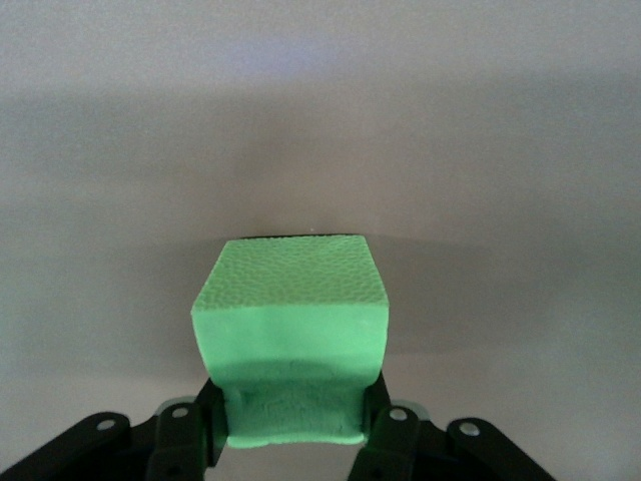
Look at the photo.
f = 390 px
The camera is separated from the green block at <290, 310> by 0.12m.
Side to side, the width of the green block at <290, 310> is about 0.06m.
